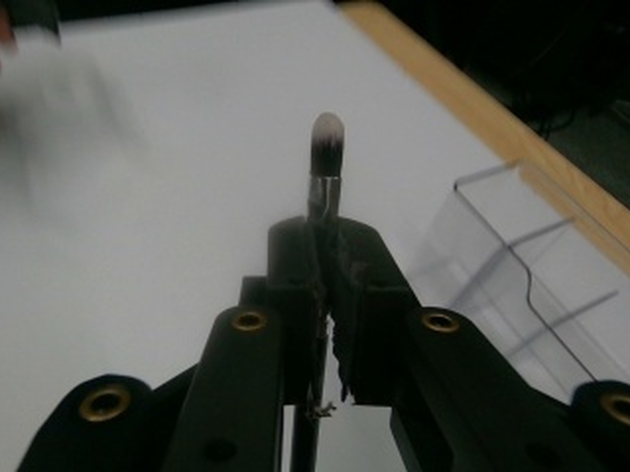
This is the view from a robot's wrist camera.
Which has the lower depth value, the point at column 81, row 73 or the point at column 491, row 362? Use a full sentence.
Between the point at column 81, row 73 and the point at column 491, row 362, the lens is nearest to the point at column 491, row 362.
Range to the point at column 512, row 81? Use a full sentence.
The estimated depth of the point at column 512, row 81 from the camera is 1578 mm.
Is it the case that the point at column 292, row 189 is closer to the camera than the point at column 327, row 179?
no
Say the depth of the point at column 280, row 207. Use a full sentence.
By my estimate, the point at column 280, row 207 is 344 mm from the camera.
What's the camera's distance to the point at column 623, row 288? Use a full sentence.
The camera sees the point at column 623, row 288 at a depth of 353 mm.
